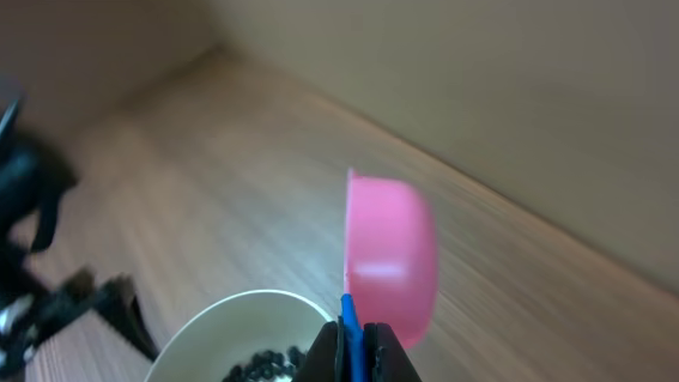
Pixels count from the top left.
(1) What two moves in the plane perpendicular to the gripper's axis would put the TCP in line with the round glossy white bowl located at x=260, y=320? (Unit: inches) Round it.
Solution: 3 inches to the left and 7 inches down
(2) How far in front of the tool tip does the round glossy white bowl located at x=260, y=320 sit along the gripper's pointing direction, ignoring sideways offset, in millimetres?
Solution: 194 millimetres
